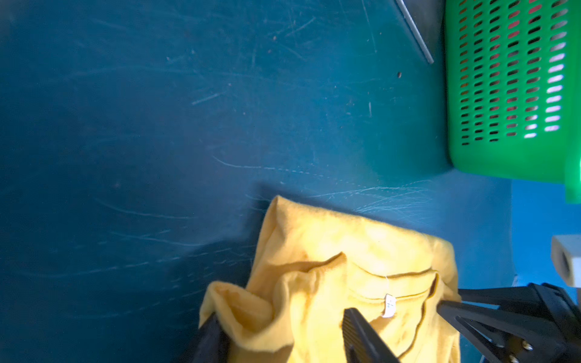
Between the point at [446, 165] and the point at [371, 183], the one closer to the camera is the point at [371, 183].
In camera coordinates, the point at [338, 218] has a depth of 0.127m.
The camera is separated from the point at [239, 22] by 0.095m.
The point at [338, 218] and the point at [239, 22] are 0.110m apart.
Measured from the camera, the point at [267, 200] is 0.108m away.
